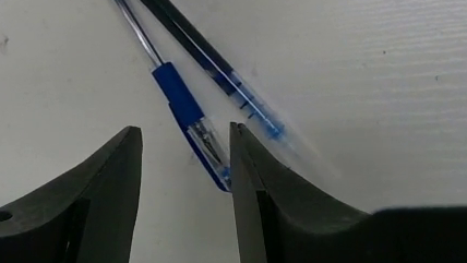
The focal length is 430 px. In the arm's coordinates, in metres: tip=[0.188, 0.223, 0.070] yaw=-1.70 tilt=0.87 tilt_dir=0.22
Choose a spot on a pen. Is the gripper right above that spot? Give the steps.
Pen: pixel (184, 108)
Spot straight below the gripper: (227, 115)
Offset right in the picture ≈ -0.018 m
Offset up in the picture ≈ 0.003 m
Picture right, in the arm's axes = (cos(yaw), sin(yaw)) = (cos(-1.70), sin(-1.70)) = (-0.129, -0.992)
Picture up, in the arm's axes = (-sin(yaw), cos(yaw)) = (0.992, -0.129)
Move = offset right * picture right + offset up * picture up = -0.018 * (-0.129, -0.992) + 0.003 * (0.992, -0.129) = (0.005, 0.017) m
Goal = tip + move = (0.188, 0.223) + (0.005, 0.017) = (0.193, 0.240) m
Length of the move = sqrt(0.005^2 + 0.017^2) = 0.018 m
Lined up (within 0.02 m)? 0.018 < 0.02, so yes
